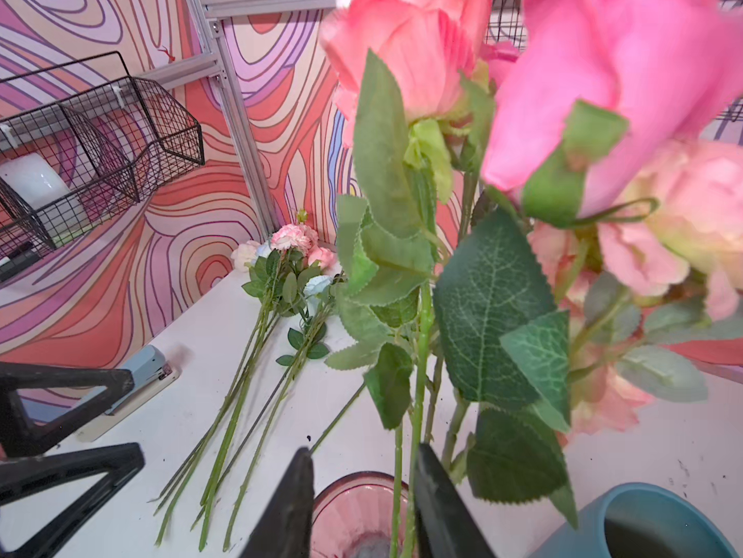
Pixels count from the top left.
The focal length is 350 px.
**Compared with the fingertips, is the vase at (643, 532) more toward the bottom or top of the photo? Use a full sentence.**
The vase at (643, 532) is closer to the bottom edge than the fingertips.

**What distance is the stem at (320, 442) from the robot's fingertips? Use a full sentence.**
The distance from the fingertips to the stem at (320, 442) is 0.432 m.

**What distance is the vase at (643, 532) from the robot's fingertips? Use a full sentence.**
The distance from the fingertips to the vase at (643, 532) is 0.266 m.

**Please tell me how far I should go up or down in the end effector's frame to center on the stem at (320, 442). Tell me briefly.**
You'd move 0.333 m down.

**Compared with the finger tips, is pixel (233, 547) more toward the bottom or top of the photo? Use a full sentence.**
Pixel (233, 547) is nearer the bottom of the photo than the finger tips.

